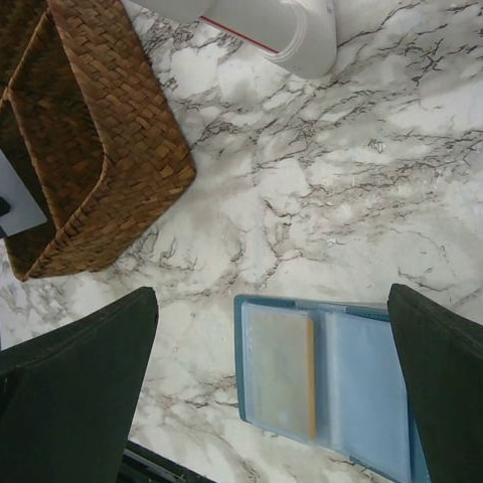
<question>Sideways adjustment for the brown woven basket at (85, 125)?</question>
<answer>19.2 centimetres to the left, roughly.</answer>
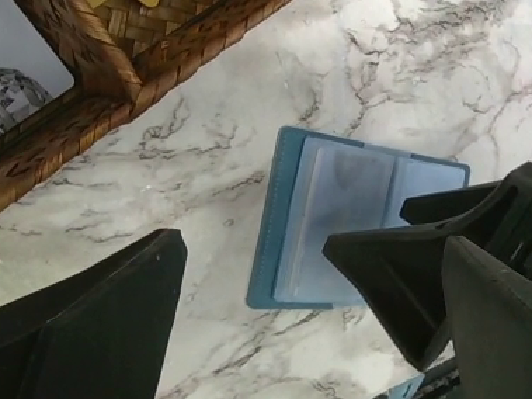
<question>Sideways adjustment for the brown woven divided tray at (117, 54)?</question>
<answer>6.0 centimetres to the left, roughly.</answer>
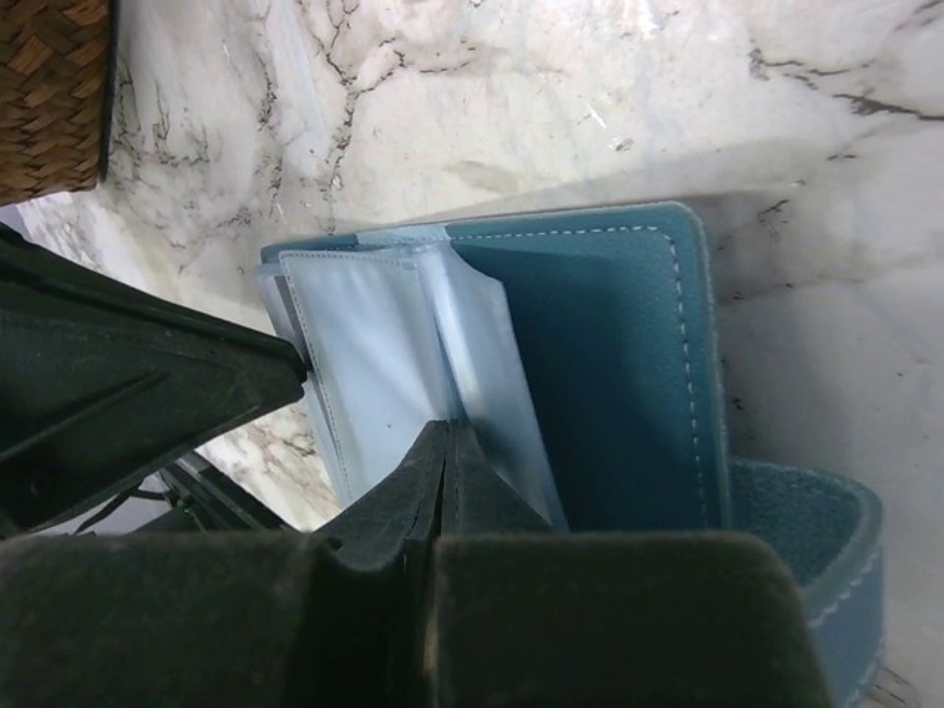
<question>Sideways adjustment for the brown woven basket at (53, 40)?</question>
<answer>13.8 centimetres to the left, roughly.</answer>
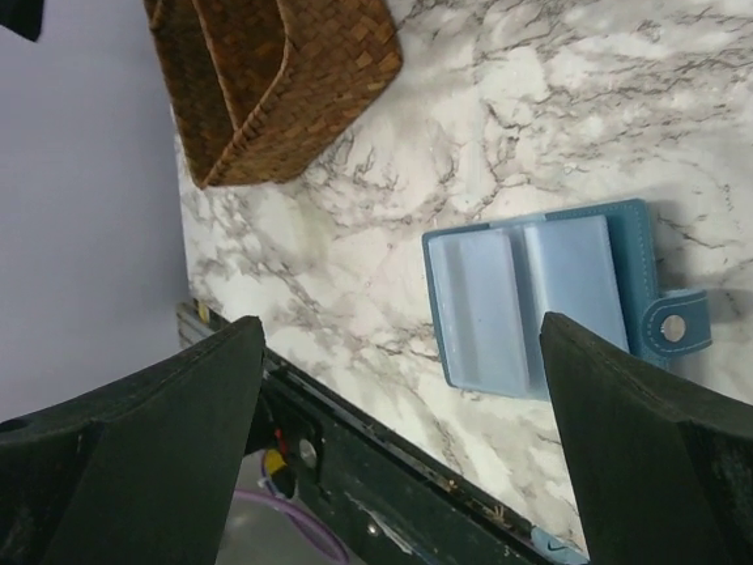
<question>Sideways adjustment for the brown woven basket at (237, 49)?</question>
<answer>12.2 centimetres to the left, roughly.</answer>
